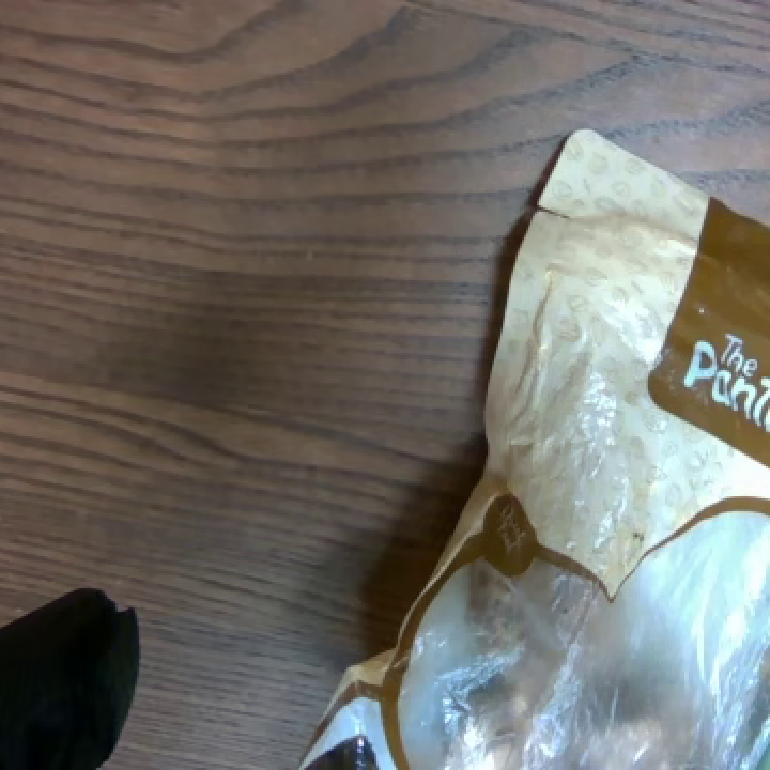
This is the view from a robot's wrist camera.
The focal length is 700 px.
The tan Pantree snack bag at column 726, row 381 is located 11.8 centimetres from the end effector's fingertips.
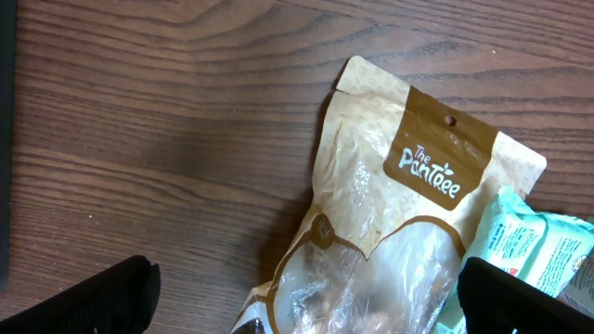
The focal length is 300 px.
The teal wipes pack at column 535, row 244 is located 16.9 centimetres from the end effector's fingertips.
